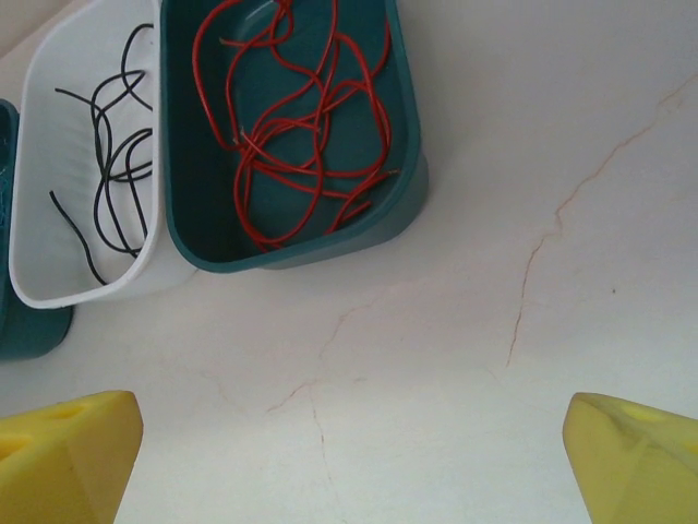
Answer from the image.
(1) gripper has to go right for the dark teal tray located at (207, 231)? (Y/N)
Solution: N
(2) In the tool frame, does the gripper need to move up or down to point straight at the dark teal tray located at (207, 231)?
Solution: down
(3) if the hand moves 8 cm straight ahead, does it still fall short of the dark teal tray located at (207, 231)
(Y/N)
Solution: Y
